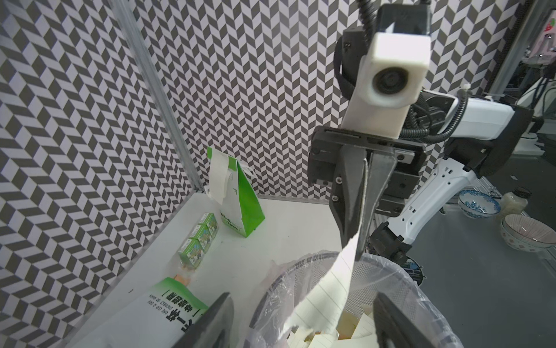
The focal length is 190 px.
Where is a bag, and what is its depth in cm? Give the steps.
Pixel: (230, 190)
Edges: (221, 152), (244, 236)
Size in the image = sqrt((244 - 221)^2 + (236 - 152)^2) = 87 px
Physical size ≈ 26.6 cm
Distance from the camera = focal length * physical size / size in the image = 190 * 26.6 / 87 = 58.1 cm
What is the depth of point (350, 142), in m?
0.165
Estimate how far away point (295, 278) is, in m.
0.287
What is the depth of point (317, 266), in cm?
29.8
